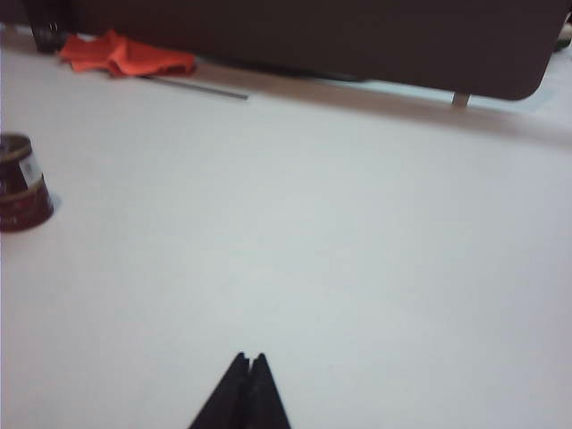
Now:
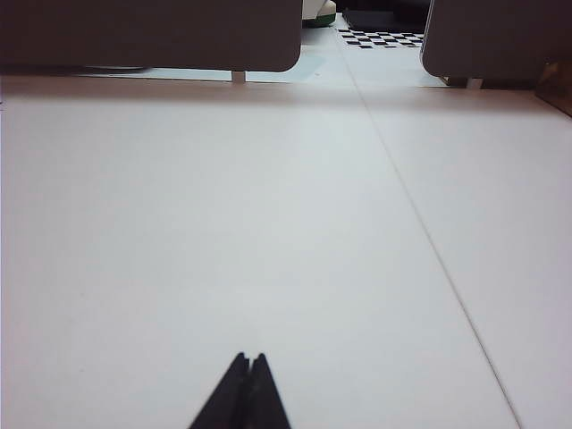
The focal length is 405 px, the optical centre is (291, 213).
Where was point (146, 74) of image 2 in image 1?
[365, 87]
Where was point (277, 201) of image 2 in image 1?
[507, 250]
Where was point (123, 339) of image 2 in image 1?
[361, 353]
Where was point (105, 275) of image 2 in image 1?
[341, 284]
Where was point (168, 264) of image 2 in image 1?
[397, 290]
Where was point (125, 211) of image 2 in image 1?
[354, 224]
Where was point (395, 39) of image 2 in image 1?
out of view
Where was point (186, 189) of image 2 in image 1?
[410, 215]
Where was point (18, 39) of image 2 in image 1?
[267, 42]
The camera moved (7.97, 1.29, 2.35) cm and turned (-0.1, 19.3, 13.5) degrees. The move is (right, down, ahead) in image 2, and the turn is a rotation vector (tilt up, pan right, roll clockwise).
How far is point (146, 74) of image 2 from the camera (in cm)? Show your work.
Match in image 1: (365, 87)
Lens distortion: small
Corrected for the turn = (365, 87) rotated by (0.1, -19.3, -13.5) degrees = (196, 88)
Shift in x = 196 - 146 = 50 px
Pixels from centre = 196 - 291 = -95 px
Depth = (focal length * move right - pixels from centre * move ahead) / shift = (405 * 7.97 - (-95) * 2.35) / 50 = (3227.85 - (-223.25)) / 50 = 3451.1 / 50 = 69.0 cm
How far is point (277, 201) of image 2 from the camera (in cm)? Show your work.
Match in image 1: (507, 250)
Lens distortion: small
Corrected for the turn = (507, 250) rotated by (0.1, -19.3, -13.5) degrees = (357, 214)
Shift in x = 357 - 277 = 80 px
Pixels from centre = 357 - 291 = 66 px
Depth = (focal length * move right - pixels from centre * move ahead) / shift = (405 * 7.97 - 66 * 2.35) / 80 = (3227.85 - 155.1) / 80 = 3072.75 / 80 = 38.4 cm
